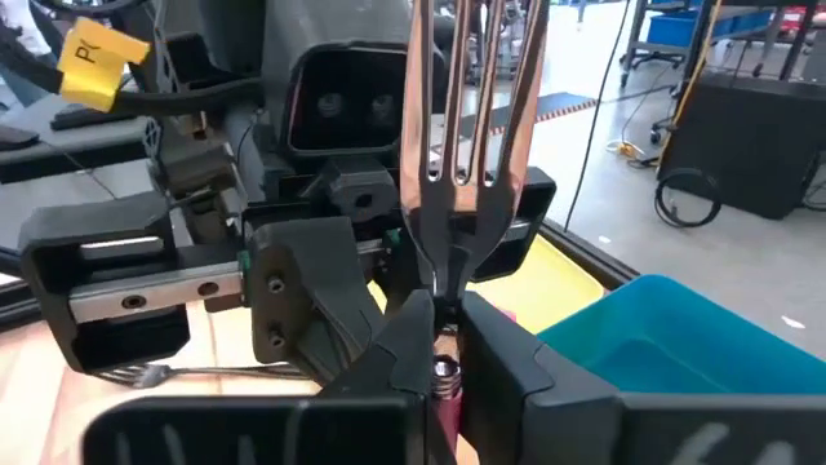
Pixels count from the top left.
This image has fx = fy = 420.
(1) how much do we translate the arm in the plane perpendicular to the gripper's axis to target the blue bin located at x=654, y=337
Solution: 8.3 in to the right, 6.4 in down.
(2) Along the tool's pointing axis, how far past the tip is the blue bin located at x=654, y=337?
Solution: Roughly 8.8 in.
